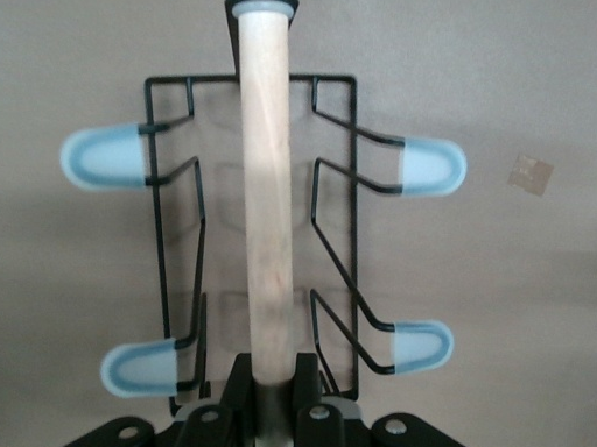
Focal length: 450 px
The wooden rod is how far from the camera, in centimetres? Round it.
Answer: About 13 cm from the camera.
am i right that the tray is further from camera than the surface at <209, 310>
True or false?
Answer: No tray in view, so I can't say.
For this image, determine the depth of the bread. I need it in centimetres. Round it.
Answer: I don't see any bread in this image.
